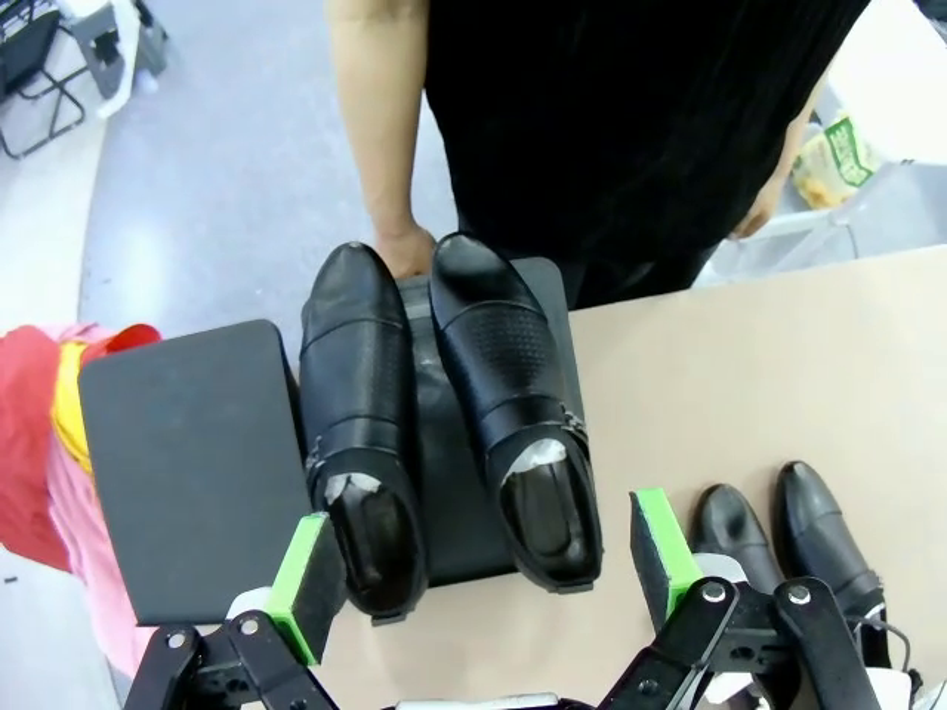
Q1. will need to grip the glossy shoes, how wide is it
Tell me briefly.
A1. Looks like 6.9 cm.

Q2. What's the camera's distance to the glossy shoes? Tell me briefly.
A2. About 34.4 cm.

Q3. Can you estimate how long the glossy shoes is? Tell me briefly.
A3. It measures roughly 26.4 cm.

